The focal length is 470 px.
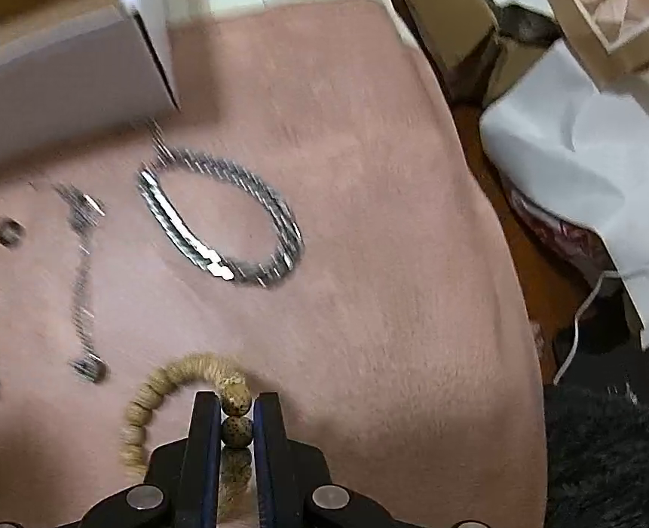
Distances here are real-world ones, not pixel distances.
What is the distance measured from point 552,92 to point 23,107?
62.2 centimetres

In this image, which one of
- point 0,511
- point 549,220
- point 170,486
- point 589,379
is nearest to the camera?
point 170,486

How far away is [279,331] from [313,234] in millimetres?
43

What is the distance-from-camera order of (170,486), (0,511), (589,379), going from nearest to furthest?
1. (170,486)
2. (0,511)
3. (589,379)

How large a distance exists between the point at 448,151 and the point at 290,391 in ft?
0.428

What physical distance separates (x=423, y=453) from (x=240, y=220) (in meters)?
0.123

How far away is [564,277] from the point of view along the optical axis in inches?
26.03

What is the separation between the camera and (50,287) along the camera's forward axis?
0.181 metres

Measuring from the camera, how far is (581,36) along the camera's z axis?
1.628 feet

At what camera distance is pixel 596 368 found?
2.035 ft

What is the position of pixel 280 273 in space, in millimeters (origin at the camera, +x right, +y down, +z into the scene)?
(-18, 4, 189)

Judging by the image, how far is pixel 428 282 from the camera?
0.193 metres

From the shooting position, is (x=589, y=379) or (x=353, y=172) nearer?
(x=353, y=172)

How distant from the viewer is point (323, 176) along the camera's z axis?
0.201 meters

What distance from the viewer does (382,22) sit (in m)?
0.227

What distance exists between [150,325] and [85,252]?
0.151ft

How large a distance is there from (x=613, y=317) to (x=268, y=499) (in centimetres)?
73.3

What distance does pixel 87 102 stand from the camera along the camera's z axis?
0.178 metres

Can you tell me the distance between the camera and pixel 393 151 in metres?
0.206

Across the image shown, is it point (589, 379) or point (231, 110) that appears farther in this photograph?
point (589, 379)

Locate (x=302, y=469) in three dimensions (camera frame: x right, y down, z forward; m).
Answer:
(-0.003, 0.041, 0.088)

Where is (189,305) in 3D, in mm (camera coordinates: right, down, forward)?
(-55, 17, 183)
